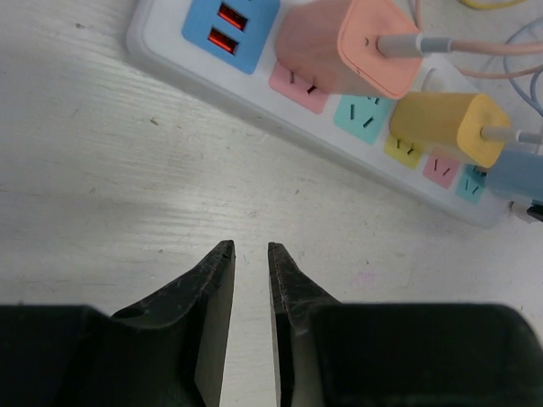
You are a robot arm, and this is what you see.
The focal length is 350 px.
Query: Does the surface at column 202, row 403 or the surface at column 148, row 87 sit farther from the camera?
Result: the surface at column 148, row 87
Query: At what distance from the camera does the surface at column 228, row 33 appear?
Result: ~14.9 centimeters
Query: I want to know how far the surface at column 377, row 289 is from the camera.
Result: ~29.0 centimeters
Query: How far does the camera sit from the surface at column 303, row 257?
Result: ~24.0 centimeters
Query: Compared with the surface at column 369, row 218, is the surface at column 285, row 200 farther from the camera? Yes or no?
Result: no
